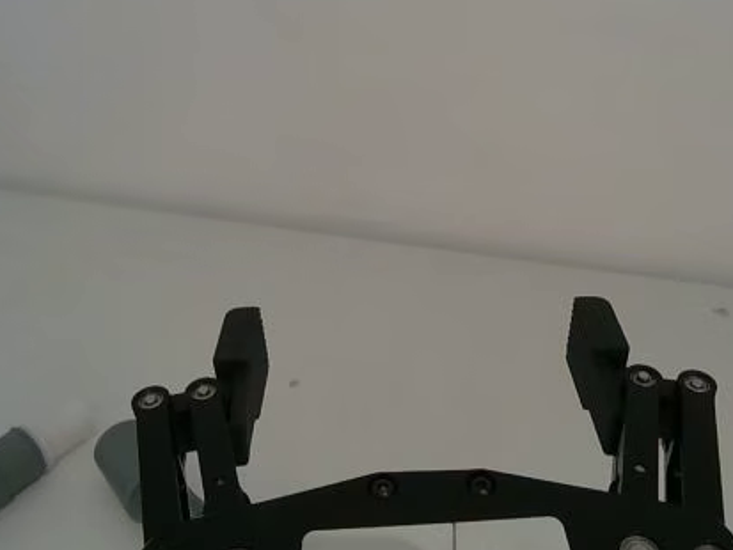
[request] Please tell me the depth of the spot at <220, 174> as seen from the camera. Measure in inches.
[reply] around 19.3 inches
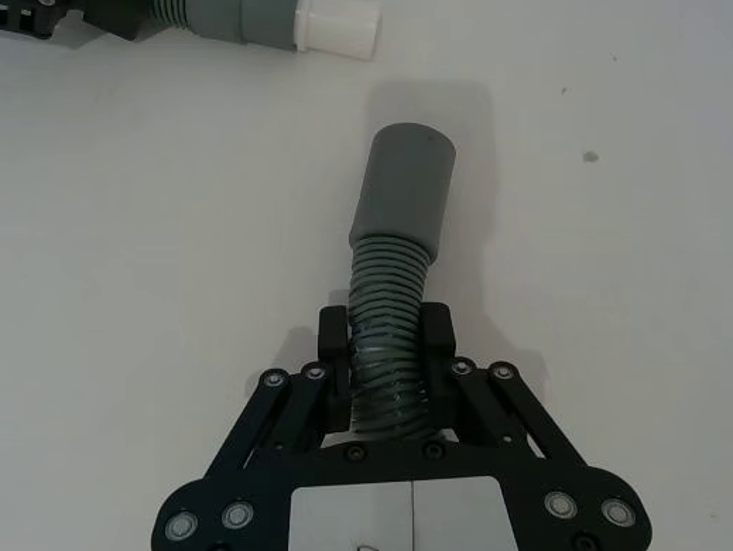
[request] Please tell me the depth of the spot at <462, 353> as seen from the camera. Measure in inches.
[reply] around 5.9 inches
